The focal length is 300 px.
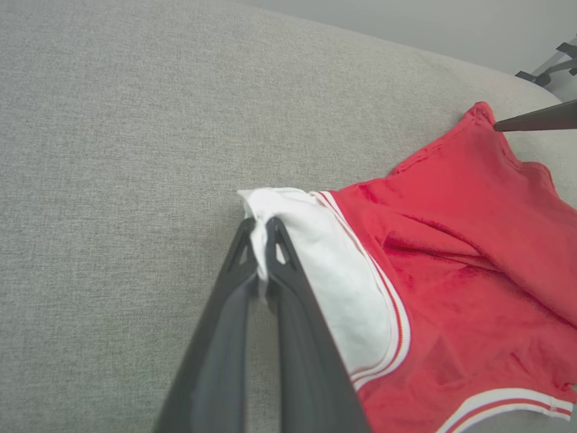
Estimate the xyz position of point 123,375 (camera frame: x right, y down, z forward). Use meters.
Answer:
(-0.083, 0.081, 0.140)

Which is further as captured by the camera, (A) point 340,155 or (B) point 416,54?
(B) point 416,54

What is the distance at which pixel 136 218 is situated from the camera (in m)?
0.17

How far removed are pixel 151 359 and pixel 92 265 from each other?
0.06m

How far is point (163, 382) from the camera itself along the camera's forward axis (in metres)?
0.15

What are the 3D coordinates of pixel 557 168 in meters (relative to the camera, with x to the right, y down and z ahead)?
(0.330, -0.059, 0.387)

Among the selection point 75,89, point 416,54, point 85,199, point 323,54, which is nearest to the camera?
point 85,199

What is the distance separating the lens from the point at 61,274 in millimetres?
144

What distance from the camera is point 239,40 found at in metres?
0.28

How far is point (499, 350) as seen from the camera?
230mm

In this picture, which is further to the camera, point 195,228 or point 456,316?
point 456,316

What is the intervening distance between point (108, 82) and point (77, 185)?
0.298 feet

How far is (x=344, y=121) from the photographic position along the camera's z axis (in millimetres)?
276

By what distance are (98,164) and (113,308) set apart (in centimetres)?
9.1

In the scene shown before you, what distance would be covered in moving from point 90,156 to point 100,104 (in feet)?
0.15

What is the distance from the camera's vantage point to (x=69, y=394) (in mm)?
128

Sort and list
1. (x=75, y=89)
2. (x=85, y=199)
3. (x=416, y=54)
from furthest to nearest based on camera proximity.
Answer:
(x=416, y=54)
(x=75, y=89)
(x=85, y=199)

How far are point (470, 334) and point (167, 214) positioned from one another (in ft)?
0.76

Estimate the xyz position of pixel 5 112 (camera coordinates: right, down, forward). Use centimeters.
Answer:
(-18.6, -6.9, 16.5)

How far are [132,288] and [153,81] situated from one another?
16.1 centimetres

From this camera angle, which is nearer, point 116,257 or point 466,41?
point 116,257

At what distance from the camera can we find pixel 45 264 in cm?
14.2

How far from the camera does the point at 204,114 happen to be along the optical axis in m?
0.22
